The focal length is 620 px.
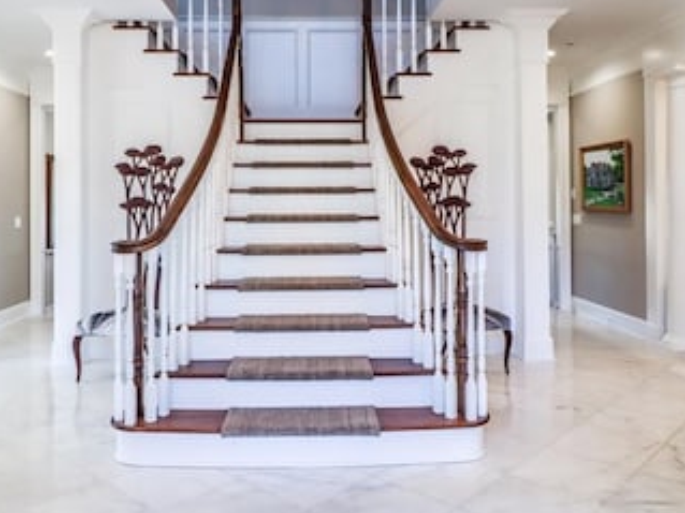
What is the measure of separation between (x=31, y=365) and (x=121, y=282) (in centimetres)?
243

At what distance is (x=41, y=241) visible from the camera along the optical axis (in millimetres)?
6681

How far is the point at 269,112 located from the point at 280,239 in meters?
2.30

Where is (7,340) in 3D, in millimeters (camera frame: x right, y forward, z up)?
(-2996, 5495, -732)

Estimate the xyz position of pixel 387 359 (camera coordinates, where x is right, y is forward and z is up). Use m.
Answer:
(0.23, 3.36, -0.53)

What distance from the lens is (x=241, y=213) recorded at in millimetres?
4403

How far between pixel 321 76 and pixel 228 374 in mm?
3791

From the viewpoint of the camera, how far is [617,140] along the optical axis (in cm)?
589

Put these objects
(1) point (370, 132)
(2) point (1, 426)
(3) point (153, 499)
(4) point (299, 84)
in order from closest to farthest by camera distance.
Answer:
(3) point (153, 499), (2) point (1, 426), (1) point (370, 132), (4) point (299, 84)

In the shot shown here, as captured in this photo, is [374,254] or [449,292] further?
[374,254]

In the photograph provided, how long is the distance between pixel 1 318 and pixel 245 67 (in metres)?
3.45

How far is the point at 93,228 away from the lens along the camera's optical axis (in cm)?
494

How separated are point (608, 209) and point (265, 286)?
4013mm

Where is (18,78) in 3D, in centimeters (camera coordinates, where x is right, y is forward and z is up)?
(-333, 606, 183)

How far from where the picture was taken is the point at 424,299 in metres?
3.43

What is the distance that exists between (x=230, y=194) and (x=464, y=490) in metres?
2.63

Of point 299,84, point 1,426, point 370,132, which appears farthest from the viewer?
point 299,84

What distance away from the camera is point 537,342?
4865mm

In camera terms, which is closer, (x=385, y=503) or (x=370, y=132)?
(x=385, y=503)

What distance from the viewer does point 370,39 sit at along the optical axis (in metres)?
5.07

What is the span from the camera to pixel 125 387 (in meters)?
2.86

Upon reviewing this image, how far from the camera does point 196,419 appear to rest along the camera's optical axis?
2951mm

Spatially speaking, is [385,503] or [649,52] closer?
[385,503]
